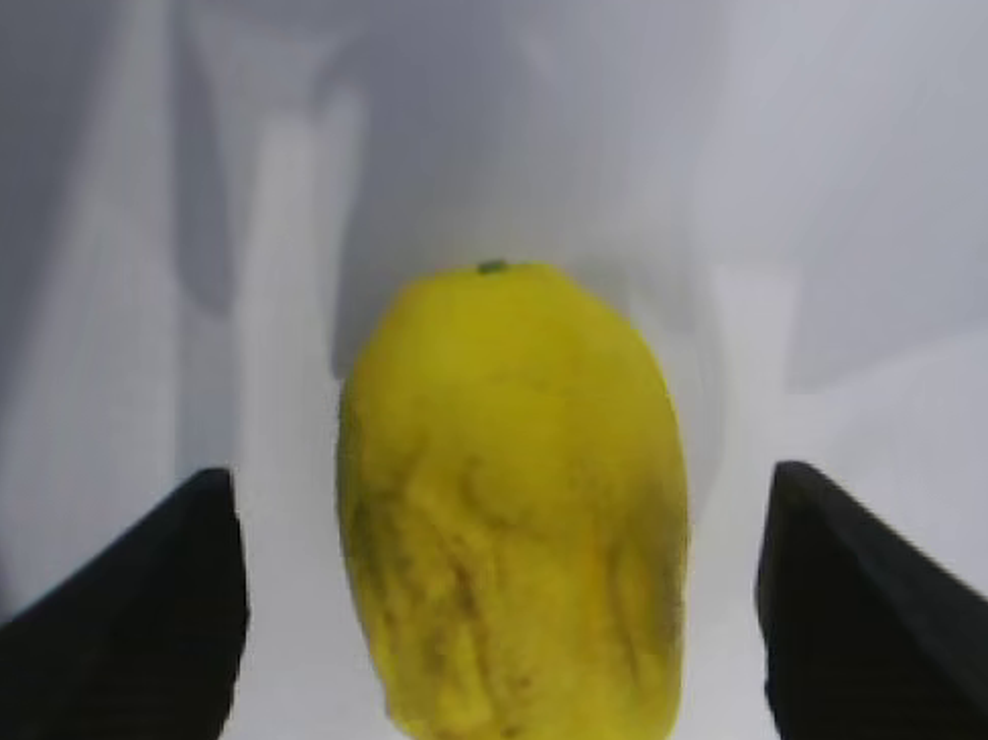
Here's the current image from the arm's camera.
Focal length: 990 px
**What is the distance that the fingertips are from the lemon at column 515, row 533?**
Estimated at 0.4 centimeters.

